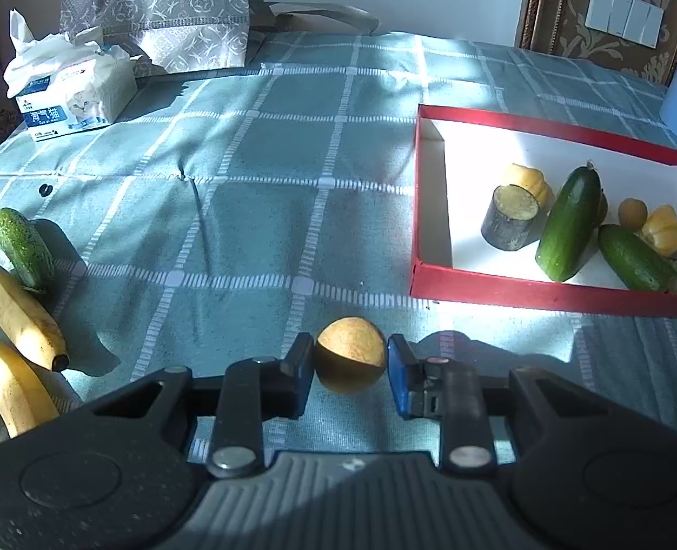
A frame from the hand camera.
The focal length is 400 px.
In camera coordinates, the spot at pixel (54, 242) has a depth of 27.7 cm.
Comparing the spot at pixel (292, 223) with the spot at pixel (376, 420), the nearer to the camera is the spot at pixel (376, 420).
Measured point to point, the spot at pixel (292, 223) and the spot at pixel (233, 389) are 20.3 cm apart.
